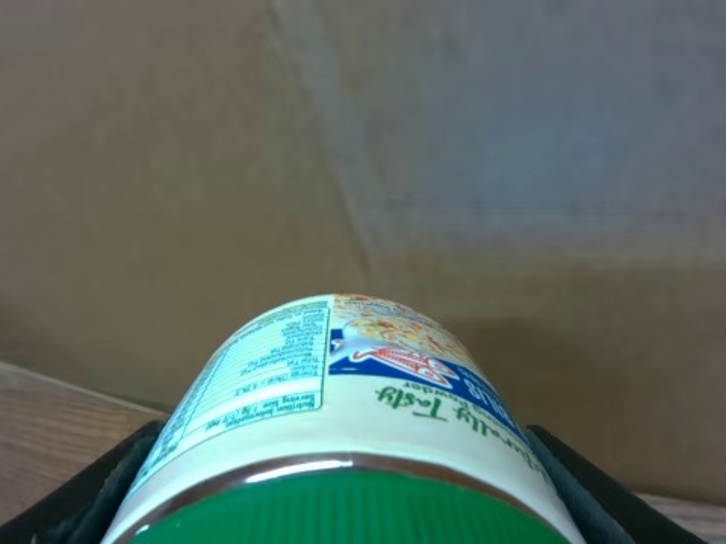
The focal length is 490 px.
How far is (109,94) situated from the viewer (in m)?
0.186

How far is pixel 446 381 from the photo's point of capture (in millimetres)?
79

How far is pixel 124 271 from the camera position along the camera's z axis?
26.0cm

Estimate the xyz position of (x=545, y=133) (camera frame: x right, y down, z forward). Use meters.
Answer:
(0.049, -0.037, 0.131)

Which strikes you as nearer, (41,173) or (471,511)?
(471,511)

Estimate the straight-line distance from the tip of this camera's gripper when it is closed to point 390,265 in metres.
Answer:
0.094

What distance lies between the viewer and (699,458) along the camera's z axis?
178 mm

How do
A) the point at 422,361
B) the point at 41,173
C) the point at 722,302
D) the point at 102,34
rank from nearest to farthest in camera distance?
the point at 422,361
the point at 722,302
the point at 102,34
the point at 41,173

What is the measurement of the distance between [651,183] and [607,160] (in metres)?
0.013

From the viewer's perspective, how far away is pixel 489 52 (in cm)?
12.4

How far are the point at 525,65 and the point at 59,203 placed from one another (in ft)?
0.763

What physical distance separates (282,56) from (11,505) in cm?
35.1

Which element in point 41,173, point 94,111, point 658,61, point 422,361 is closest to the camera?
point 422,361

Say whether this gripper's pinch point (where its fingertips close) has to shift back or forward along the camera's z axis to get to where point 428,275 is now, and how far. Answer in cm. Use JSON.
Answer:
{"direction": "forward", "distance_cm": 8.2}

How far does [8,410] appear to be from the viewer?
42.3cm

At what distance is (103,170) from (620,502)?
225mm

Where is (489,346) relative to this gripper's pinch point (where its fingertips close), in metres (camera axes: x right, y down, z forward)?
(0.050, -0.006, 0.092)

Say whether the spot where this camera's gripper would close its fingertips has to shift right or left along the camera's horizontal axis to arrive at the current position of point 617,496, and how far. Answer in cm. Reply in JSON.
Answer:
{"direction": "right", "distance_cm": 3.6}

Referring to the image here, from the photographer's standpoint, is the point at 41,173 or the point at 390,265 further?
the point at 41,173

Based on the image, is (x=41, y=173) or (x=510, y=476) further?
(x=41, y=173)

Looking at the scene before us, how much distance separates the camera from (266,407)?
0.228 ft

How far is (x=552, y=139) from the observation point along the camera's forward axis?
0.432 feet

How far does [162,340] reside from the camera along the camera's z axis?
0.948ft

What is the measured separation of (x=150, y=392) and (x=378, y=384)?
12.52 inches

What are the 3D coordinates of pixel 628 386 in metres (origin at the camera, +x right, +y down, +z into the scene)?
(0.092, 0.040, 0.172)

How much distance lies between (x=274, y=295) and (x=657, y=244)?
0.148m

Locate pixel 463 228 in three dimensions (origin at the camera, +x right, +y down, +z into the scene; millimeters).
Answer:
(32, -14, 159)
